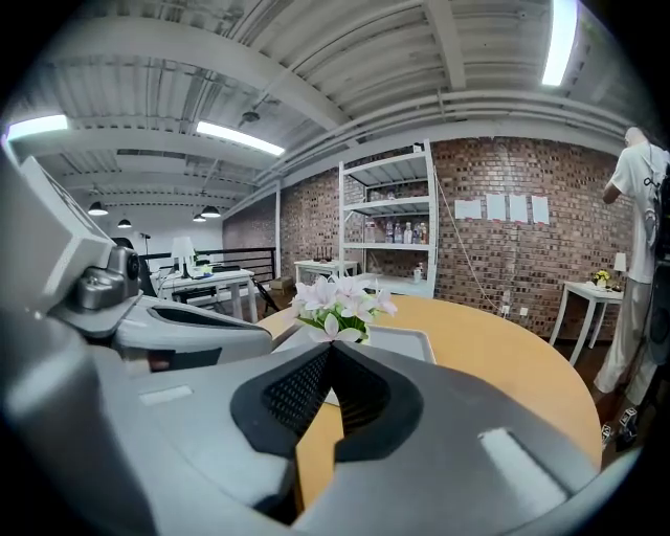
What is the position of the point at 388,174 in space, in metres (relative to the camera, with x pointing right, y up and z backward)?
(0.654, 1.112, -1.707)

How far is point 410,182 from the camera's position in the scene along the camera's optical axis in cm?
182.4

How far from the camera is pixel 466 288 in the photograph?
5.113ft

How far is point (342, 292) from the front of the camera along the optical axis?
26.3 centimetres

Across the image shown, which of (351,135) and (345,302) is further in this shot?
(351,135)

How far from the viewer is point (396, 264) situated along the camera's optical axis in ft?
6.852

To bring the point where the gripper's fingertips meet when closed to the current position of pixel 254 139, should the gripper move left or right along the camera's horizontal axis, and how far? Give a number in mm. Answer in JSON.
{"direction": "left", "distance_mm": 1020}

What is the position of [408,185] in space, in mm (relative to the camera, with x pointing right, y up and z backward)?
(977, 1063, -1854)

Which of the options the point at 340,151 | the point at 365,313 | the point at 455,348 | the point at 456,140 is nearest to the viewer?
the point at 365,313

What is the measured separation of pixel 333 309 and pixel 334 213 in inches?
102.00

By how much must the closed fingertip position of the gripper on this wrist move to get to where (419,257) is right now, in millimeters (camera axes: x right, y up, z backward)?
(1087, 170, -1779)

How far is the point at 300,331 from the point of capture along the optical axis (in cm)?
45.3

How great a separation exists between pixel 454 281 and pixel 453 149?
1.644 metres

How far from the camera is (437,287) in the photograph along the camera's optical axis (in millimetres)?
1768

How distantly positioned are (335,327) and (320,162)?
127.14 inches

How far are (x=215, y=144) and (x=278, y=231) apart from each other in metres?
2.216

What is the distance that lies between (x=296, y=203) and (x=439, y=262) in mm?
2850

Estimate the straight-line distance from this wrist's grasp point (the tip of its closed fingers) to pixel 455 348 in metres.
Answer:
0.468

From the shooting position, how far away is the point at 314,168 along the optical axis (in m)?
2.801

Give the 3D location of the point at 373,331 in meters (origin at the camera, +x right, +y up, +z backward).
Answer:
(0.116, -0.197, -0.452)

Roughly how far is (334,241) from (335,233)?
0.420ft

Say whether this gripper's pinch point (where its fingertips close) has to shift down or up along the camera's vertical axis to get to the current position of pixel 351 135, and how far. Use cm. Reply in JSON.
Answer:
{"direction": "up", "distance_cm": 191.2}

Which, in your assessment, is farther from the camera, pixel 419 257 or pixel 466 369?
pixel 419 257

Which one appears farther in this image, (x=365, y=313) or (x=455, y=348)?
(x=455, y=348)

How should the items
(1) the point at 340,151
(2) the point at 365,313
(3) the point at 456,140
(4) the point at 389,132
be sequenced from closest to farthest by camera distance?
(2) the point at 365,313, (3) the point at 456,140, (4) the point at 389,132, (1) the point at 340,151

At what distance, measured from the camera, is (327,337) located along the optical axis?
23.9cm

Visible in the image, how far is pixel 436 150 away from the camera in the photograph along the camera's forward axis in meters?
1.550
